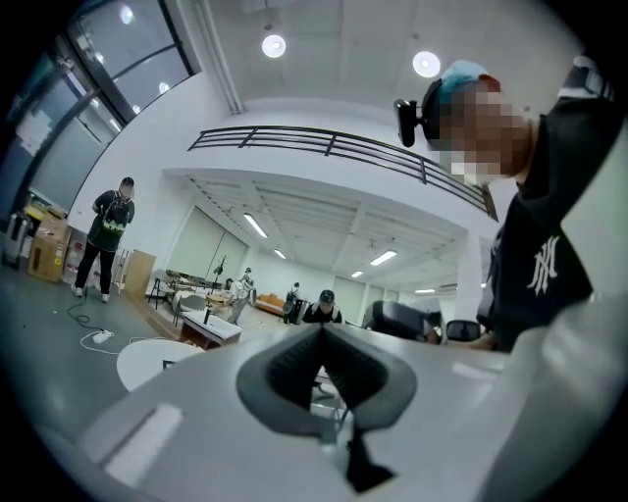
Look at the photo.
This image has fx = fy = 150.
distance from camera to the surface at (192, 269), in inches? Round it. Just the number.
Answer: 143
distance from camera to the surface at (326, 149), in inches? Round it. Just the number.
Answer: 81
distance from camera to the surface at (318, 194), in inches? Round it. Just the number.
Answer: 90
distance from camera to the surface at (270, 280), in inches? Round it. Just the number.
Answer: 252
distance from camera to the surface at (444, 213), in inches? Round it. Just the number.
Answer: 60
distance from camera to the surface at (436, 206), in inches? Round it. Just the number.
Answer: 61
